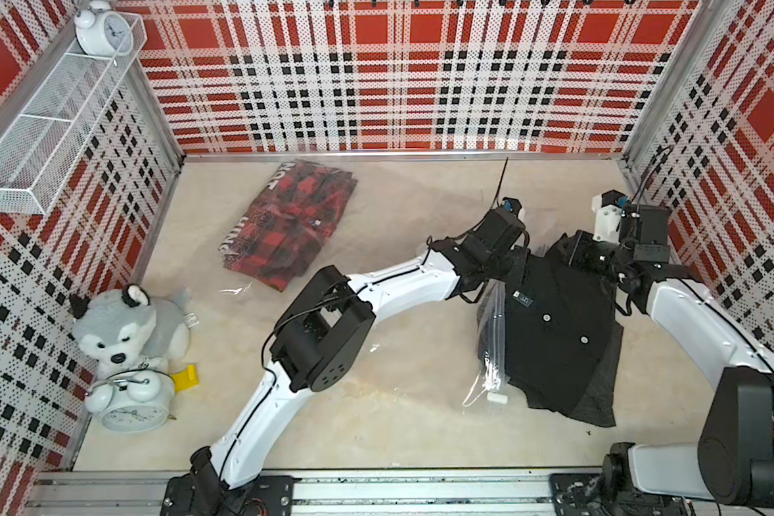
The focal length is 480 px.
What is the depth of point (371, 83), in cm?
113.0
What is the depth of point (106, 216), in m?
0.98
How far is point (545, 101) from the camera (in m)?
1.18
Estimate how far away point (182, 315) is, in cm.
94.4
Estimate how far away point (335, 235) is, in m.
1.07
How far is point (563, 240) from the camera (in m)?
0.90
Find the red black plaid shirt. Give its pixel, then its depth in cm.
(276, 236), 103.9 cm
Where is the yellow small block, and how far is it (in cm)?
(189, 378), 85.5 cm
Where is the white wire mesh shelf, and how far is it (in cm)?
(67, 121), 71.0 cm
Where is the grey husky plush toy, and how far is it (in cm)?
(126, 328), 74.3 cm
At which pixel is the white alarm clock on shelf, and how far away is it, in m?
(101, 30), 0.813 m
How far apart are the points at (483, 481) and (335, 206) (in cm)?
61.1
